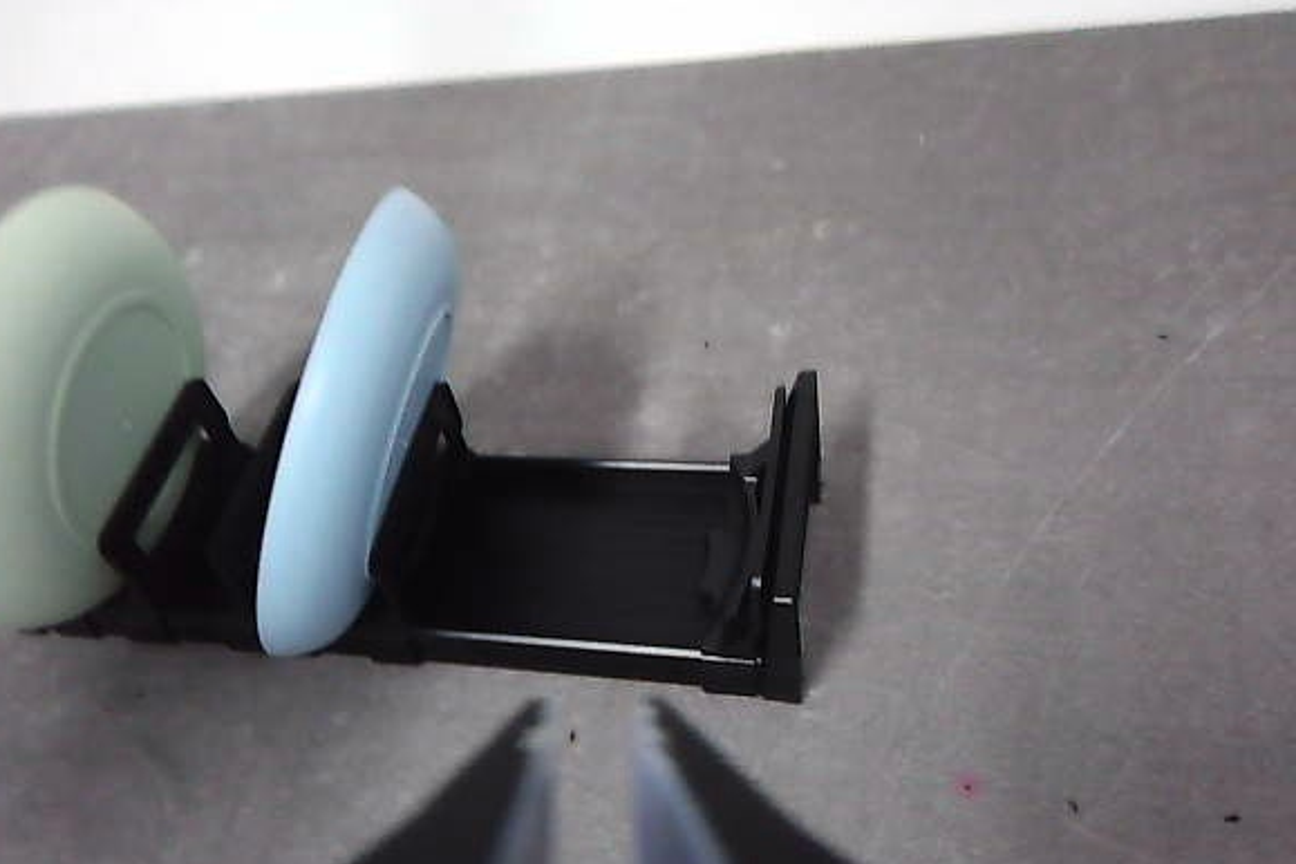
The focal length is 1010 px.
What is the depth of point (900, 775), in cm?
39.6
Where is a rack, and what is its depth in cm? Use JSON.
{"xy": [580, 558], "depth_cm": 48.0}
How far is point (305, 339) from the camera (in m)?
0.624
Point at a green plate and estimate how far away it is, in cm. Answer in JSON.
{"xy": [54, 399], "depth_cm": 39.4}
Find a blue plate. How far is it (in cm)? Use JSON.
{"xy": [359, 424], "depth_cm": 33.9}
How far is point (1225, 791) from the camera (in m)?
0.371
